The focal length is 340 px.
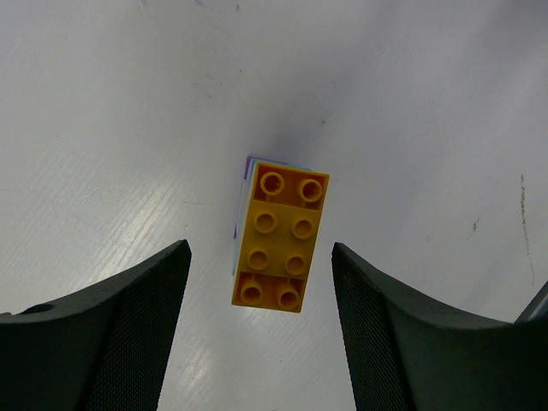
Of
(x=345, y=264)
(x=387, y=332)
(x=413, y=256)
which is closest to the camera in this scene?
(x=387, y=332)

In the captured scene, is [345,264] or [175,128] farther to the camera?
[175,128]

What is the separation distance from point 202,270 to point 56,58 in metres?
0.18

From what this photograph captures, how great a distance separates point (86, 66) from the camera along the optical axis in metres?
0.23

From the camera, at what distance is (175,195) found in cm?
24.5

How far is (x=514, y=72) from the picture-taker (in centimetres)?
25.4

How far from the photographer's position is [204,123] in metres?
0.24

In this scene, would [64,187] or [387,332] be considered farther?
[64,187]

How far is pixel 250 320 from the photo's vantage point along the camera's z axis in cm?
26.6

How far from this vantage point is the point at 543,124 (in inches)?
10.36

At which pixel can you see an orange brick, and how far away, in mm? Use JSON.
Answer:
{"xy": [278, 235], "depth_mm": 139}

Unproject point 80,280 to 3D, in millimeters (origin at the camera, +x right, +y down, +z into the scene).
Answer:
(-144, 54, 248)

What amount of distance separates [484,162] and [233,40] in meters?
0.21

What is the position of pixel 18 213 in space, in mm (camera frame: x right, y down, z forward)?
(-181, 4, 236)

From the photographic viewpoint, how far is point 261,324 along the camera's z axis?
0.27 m

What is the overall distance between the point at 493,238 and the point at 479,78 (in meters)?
0.13

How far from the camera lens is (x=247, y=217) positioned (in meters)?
0.14

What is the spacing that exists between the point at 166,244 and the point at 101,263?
50 mm
